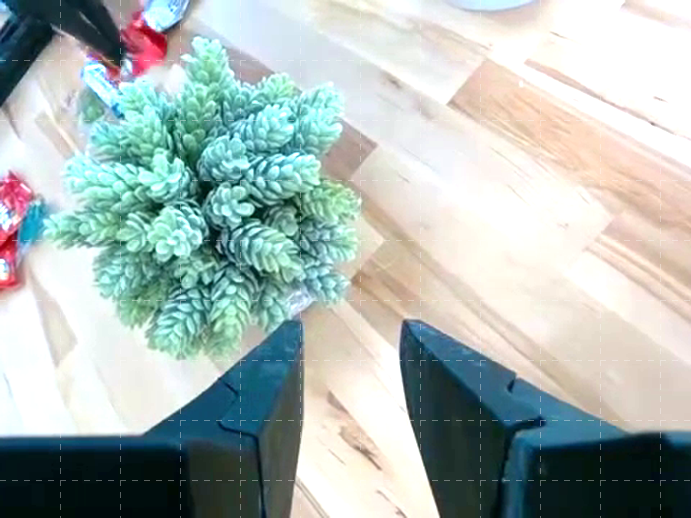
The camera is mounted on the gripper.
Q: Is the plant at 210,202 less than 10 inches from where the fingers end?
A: yes
